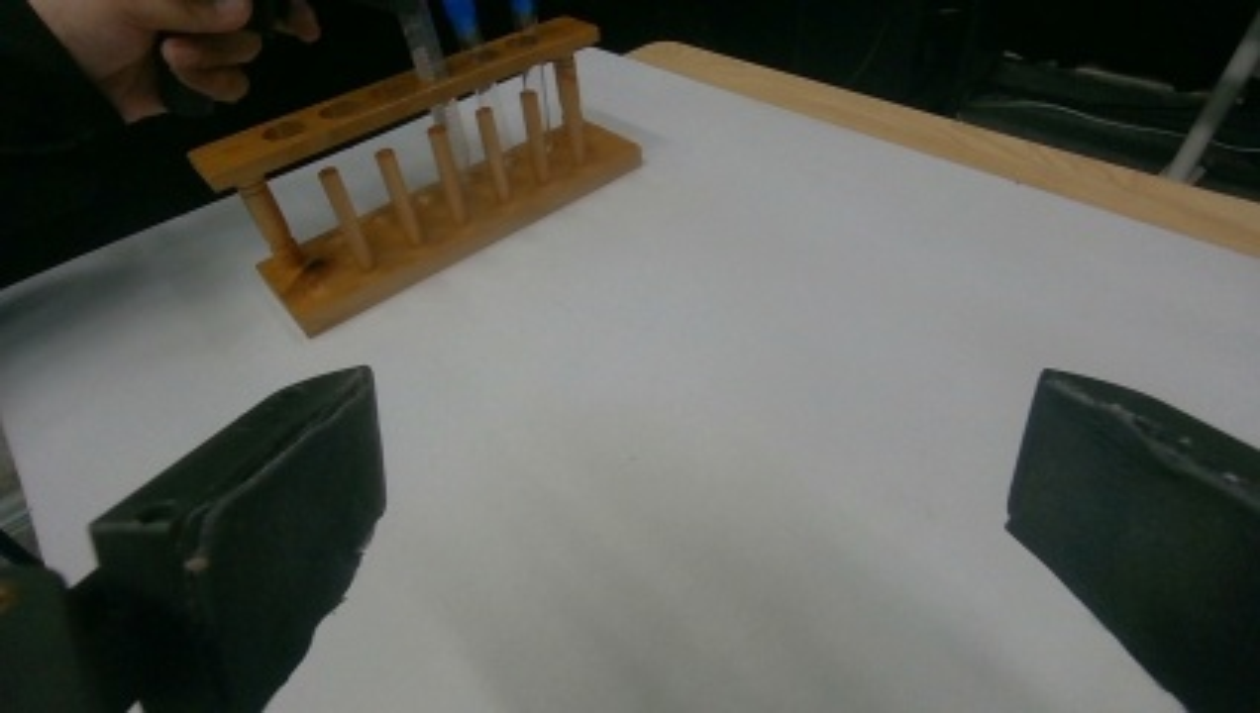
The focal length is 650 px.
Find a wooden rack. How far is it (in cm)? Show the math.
Pixel: (331, 274)
Opposite edges: (266, 237), (584, 120)
Apparent span = sqrt((584 - 266)^2 + (237 - 120)^2) = 339 px
Real span: about 20.1 cm
Depth = focal length * real span / apparent span = 650 * 20.1 / 339 = 38.5 cm
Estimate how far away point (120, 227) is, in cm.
47.1
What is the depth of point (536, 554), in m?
0.242
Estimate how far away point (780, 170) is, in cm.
42.2
